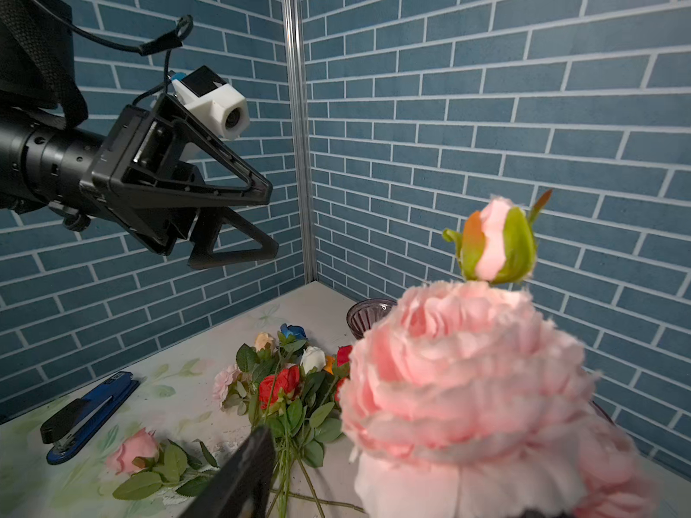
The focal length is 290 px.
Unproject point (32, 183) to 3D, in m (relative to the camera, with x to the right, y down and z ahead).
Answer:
(-0.204, -0.046, 0.209)

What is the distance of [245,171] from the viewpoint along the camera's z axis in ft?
0.650

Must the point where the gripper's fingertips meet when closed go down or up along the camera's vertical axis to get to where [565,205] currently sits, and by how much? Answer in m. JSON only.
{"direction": "up", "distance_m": 0.137}

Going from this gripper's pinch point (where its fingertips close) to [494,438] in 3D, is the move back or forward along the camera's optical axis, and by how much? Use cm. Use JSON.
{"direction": "back", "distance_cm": 2.0}

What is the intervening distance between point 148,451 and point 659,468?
0.803 meters

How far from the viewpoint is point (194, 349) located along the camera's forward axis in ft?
2.313

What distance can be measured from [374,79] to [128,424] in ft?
2.615

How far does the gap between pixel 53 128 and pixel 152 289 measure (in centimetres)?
58.8

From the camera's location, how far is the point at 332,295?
2.967ft

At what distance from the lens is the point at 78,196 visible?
210 mm

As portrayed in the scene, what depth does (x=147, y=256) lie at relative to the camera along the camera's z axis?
27.02 inches

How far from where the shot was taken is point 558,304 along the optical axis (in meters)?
0.499

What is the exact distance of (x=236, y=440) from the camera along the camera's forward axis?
0.501 meters

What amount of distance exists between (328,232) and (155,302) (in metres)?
0.480

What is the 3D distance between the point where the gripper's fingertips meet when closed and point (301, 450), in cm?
43.4

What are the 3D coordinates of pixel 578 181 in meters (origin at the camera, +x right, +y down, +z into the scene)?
(0.367, -0.114, 0.436)

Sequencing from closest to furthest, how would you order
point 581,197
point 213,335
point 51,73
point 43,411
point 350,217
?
1. point 51,73
2. point 581,197
3. point 43,411
4. point 213,335
5. point 350,217

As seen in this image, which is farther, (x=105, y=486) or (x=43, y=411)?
(x=43, y=411)

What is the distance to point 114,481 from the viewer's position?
0.450 metres

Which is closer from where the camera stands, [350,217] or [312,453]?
[312,453]

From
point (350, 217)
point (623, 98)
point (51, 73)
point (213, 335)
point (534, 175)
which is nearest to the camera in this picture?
point (51, 73)

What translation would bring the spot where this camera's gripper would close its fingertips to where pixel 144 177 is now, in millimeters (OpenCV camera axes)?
(-118, -97, 83)

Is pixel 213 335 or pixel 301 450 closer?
pixel 301 450

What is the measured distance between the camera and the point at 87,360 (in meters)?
0.658

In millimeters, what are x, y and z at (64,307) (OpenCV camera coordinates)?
(-548, 89, 611)

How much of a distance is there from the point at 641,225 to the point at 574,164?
124 millimetres

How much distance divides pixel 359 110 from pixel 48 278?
0.704 metres
